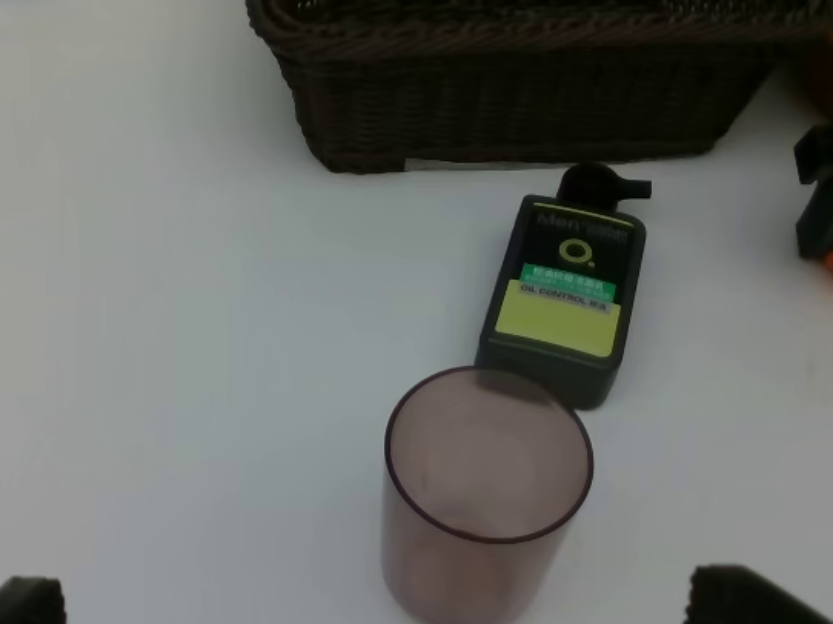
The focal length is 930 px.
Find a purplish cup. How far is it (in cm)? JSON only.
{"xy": [483, 515], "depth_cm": 39.0}
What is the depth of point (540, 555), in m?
0.305
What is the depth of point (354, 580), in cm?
39.1
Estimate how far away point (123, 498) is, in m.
0.411
